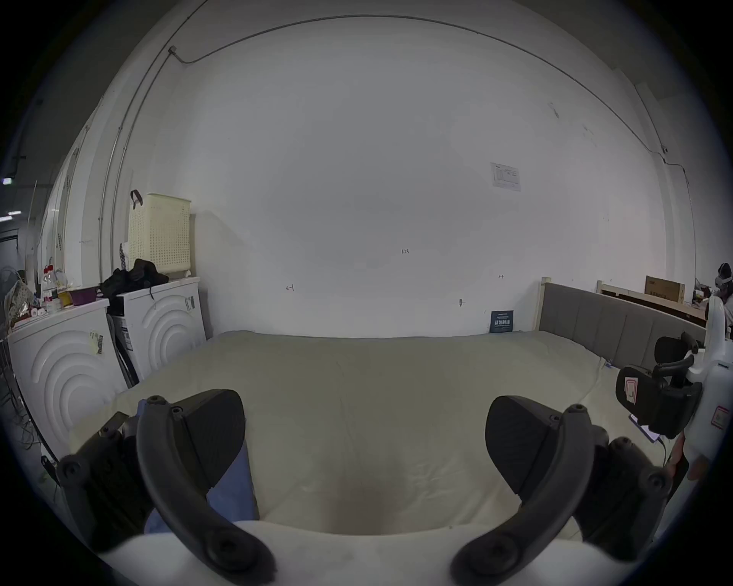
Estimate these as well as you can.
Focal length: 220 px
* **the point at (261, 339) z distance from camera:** 109 centimeters
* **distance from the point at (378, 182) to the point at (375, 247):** 37 centimeters
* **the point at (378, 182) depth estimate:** 109 centimeters
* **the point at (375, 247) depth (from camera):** 115 centimeters
